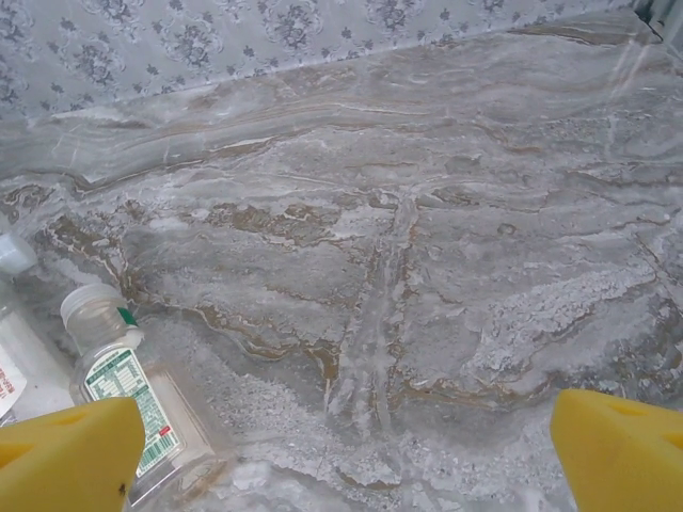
How much do the fingers need to go left or right to get in line with the white cap at (x=91, y=303)? 17.7 cm to the left
